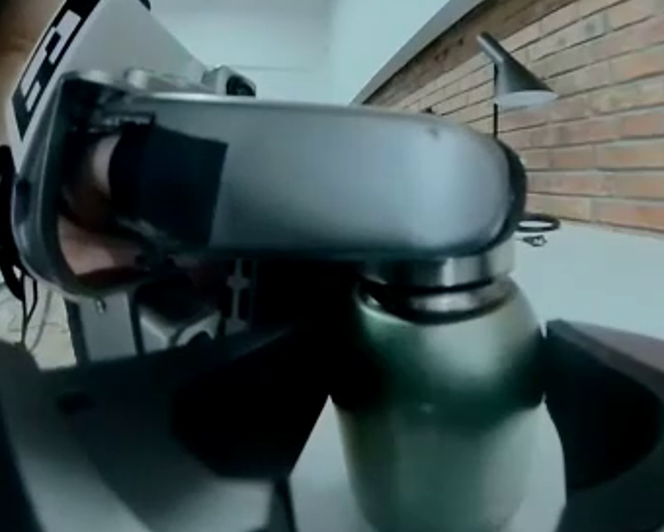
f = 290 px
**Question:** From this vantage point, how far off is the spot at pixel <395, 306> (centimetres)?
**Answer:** Estimated at 7.3 centimetres.

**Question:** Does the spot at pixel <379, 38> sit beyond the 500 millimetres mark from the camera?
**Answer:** Yes.

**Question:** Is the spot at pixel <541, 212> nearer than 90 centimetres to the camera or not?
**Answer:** Yes.

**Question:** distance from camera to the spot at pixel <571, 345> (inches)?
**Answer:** The camera is 2.5 inches from the spot at pixel <571, 345>.

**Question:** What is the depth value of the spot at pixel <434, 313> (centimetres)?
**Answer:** Approximately 6.8 centimetres.

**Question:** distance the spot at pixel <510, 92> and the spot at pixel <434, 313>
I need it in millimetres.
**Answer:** About 609 millimetres apart.

